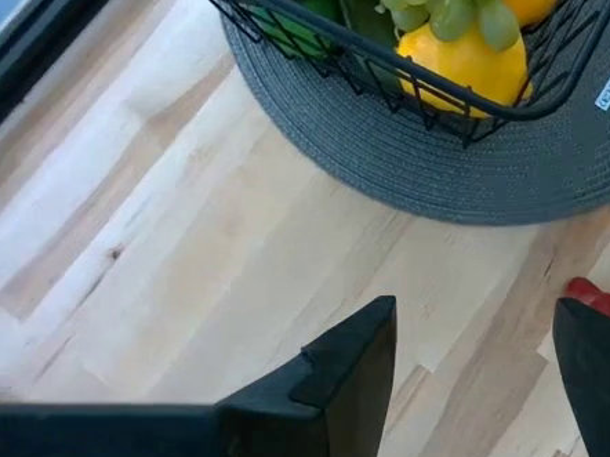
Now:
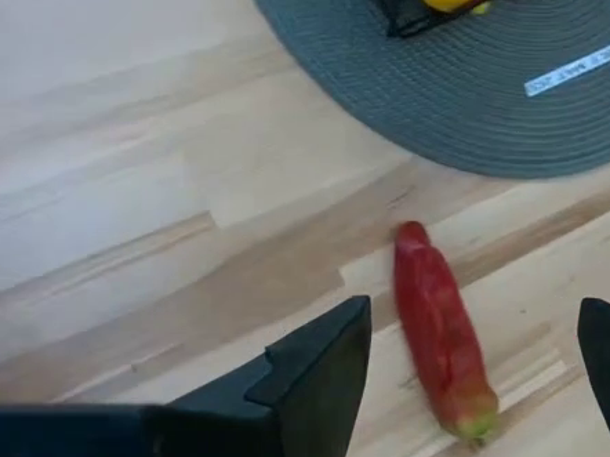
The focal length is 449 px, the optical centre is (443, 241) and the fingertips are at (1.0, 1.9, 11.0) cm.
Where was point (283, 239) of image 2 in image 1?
[481, 353]
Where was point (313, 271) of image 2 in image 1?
[517, 364]
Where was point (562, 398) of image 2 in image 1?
out of view
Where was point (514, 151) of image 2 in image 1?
out of view
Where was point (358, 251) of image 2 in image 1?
[543, 329]
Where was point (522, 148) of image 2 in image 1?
out of view
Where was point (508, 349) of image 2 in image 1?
out of view
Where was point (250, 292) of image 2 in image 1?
[480, 408]
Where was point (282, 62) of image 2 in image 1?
[403, 221]
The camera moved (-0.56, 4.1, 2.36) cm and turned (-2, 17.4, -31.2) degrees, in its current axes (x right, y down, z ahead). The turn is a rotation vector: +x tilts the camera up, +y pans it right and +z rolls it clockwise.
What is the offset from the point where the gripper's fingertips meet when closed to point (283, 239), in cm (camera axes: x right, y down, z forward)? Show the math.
Match in image 1: (481, 353)
Lens distortion: small
Corrected for the turn = (481, 353) rotated by (2, -17.4, 31.2) degrees = (288, 308)
Shift in y = 308 − 239 = 69 px
Pixels from centre = 308 − 241 = 67 px
Depth = (focal length × move down − pixels from centre × move ahead) ÷ shift = (449 × 4.1 − 67 × 2.36) ÷ 69 = (1840.9 − 158.12) ÷ 69 = 1682.78 ÷ 69 = 24.4 cm
Right of the camera = (x − centre x) × depth ÷ focal length = (283 − 443) × 24.4 ÷ 449 = -8.7 cm
Down from the camera = (y − centre y) × depth ÷ focal length = (239 − 241) × 24.4 ÷ 449 = -0.1 cm
Offset = (right, down, depth) − fingertips = (-8.7, -0.1, 24.4) − (1.0, 1.9, 11.0) = (-9.7, -2.0, 13.4) cm
If I closed now, would that point be between the fingertips? no
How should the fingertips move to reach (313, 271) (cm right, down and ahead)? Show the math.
Match in image 1: (517, 364)
Lens distortion: small
Corrected for the turn = (517, 364) rotated by (2, -17.4, 31.2) degrees = (315, 334)
Shift in y = 334 − 271 = 63 px
Pixels from centre = 334 − 241 = 93 px
Depth = (focal length × move down − pixels from centre × move ahead) ÷ shift = (449 × 4.1 − 93 × 2.36) ÷ 63 = (1840.9 − 219.48) ÷ 63 = 1621.42 ÷ 63 = 25.7 cm
Right of the camera = (x − centre x) × depth ÷ focal length = (313 − 443) × 25.7 ÷ 449 = -7.4 cm
Down from the camera = (y − centre y) × depth ÷ focal length = (271 − 241) × 25.7 ÷ 449 = 1.7 cm
Offset = (right, down, depth) − fingertips = (-7.4, 1.7, 25.7) − (1.0, 1.9, 11.0) = (-8.4, -0.2, 14.7) cm
If I closed now, would that point be between the fingertips? no
